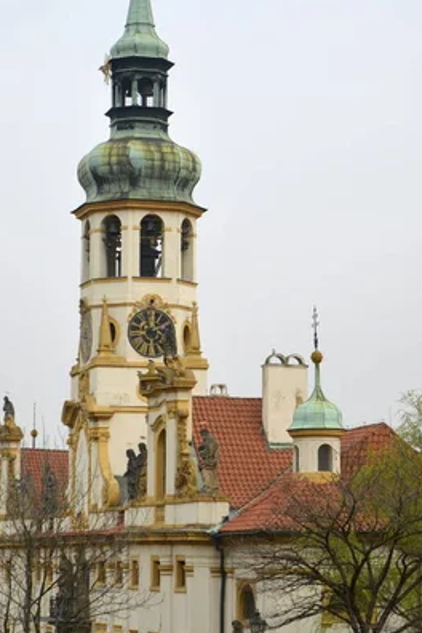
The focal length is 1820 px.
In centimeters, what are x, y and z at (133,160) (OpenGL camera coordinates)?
(-332, 668, -7808)

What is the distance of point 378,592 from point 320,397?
16.3 metres

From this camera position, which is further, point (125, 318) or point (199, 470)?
point (125, 318)

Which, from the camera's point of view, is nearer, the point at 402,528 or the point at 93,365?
the point at 402,528

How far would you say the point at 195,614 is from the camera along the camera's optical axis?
6101 centimetres

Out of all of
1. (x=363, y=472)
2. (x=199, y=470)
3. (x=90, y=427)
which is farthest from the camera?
(x=90, y=427)

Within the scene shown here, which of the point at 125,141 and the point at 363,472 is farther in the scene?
the point at 125,141

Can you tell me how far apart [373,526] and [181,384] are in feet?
60.9

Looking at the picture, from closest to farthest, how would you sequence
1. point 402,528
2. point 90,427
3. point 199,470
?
point 402,528 < point 199,470 < point 90,427

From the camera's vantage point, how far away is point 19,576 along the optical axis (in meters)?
68.2

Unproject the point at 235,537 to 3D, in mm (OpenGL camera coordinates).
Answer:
(804, -7187, -59112)

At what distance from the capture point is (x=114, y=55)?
7996 cm

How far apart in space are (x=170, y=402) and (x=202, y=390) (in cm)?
1043

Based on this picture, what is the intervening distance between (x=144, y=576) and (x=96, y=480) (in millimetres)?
8827

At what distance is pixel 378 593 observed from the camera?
4520cm

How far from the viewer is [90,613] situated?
68859 mm

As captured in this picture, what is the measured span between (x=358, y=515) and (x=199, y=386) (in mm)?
26119

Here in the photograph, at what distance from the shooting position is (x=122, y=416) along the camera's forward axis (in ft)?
252

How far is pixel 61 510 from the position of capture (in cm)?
5965

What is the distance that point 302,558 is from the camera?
46.4 metres

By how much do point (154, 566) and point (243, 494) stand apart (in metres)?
5.12

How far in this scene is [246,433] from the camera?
66.2m

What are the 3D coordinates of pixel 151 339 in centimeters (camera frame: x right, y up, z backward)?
(-257, -99, -7813)
